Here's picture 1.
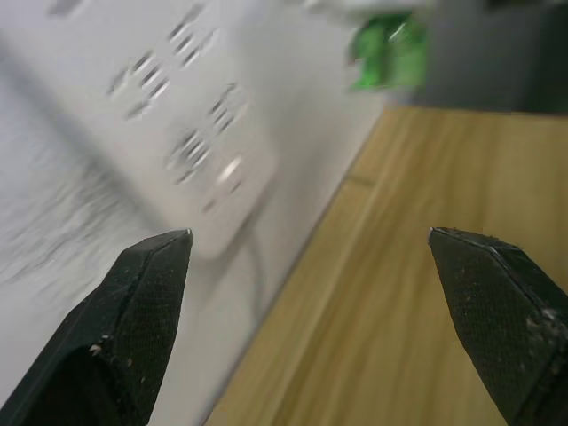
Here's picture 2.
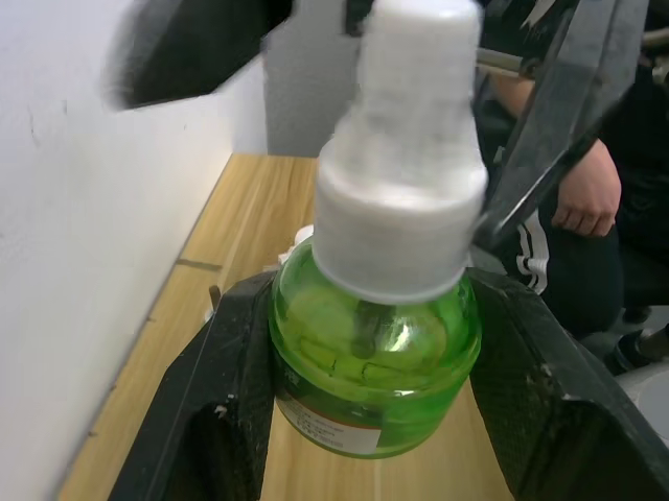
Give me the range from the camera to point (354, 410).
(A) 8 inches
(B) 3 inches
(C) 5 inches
(B)

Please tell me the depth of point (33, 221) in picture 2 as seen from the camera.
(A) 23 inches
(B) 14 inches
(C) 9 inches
(C)

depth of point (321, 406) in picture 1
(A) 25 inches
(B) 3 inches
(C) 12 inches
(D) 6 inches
(C)

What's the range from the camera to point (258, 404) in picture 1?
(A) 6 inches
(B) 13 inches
(B)

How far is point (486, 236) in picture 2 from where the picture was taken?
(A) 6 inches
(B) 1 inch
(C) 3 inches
(C)

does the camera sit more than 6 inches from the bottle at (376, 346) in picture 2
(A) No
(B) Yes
(A)

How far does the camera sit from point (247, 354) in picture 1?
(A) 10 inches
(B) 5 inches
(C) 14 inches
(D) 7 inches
(C)

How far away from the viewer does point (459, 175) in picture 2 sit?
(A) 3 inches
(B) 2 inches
(B)

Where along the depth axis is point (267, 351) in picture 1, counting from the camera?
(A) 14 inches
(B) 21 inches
(A)

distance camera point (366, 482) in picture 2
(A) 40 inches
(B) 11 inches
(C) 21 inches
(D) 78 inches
(B)

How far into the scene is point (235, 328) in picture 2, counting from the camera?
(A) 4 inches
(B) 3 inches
(B)

